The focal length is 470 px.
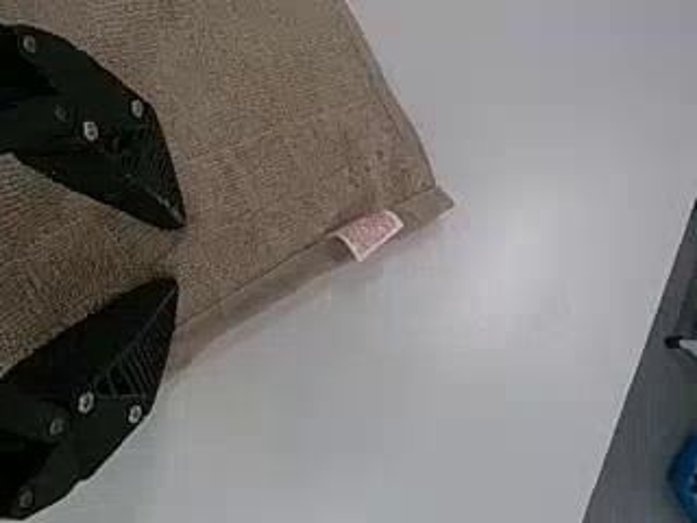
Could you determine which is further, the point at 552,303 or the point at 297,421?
the point at 552,303

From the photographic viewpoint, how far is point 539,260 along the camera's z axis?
0.919 feet

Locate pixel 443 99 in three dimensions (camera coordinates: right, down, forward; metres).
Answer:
(0.054, -0.093, 0.271)

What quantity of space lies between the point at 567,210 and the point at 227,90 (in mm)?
214

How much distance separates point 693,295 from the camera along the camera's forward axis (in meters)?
1.63

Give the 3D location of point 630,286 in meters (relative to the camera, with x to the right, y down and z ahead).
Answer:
(0.184, 0.016, 0.307)

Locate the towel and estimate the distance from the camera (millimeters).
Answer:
(260,140), 224 millimeters

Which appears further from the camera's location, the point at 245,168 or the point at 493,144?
the point at 493,144

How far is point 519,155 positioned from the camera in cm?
28.7

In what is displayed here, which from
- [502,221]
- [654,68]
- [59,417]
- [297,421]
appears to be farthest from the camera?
[654,68]

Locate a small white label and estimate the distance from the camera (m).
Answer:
(369, 234), 0.233 m

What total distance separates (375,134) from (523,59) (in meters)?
0.13

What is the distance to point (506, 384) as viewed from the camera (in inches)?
10.12

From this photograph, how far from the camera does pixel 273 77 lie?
231mm

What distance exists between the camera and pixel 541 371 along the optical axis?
26.8cm

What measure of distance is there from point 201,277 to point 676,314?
183.2 centimetres

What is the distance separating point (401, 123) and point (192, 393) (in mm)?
171

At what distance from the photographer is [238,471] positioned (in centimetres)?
19.7

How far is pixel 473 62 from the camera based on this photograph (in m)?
0.28
